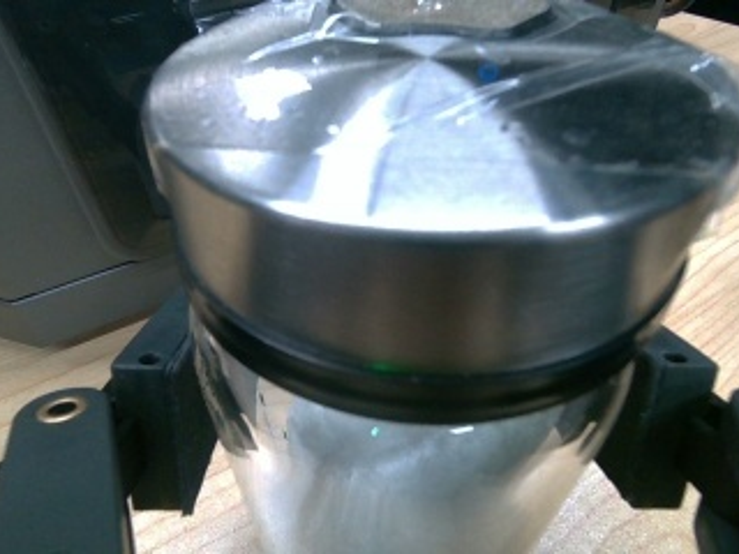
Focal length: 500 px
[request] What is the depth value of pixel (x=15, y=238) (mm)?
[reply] 142
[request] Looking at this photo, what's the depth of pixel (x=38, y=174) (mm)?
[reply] 134
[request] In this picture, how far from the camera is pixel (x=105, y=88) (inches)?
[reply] 5.1
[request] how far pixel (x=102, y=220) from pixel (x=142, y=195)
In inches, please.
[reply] 0.6
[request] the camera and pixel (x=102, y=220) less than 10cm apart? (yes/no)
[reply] no
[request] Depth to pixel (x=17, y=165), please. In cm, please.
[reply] 13.1
